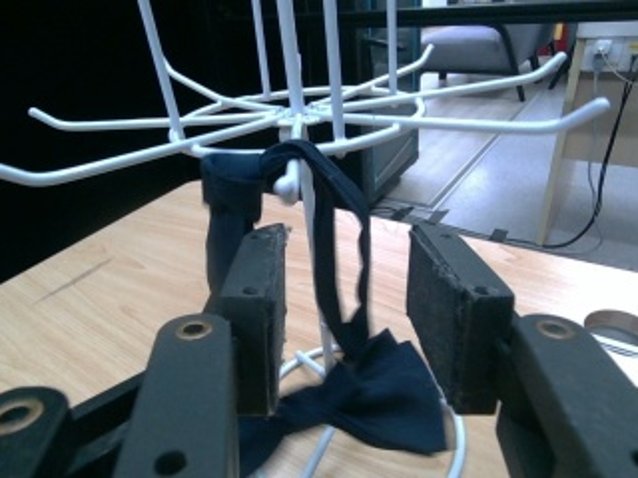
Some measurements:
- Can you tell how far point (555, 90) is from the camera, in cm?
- 298.5 centimeters
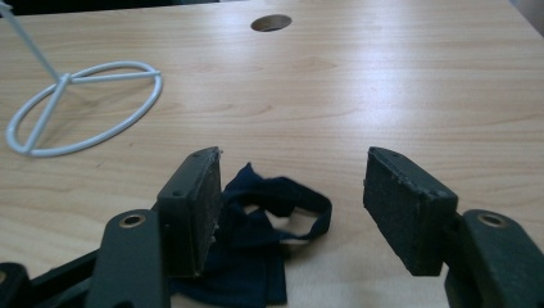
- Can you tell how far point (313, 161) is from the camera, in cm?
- 17.6 centimeters
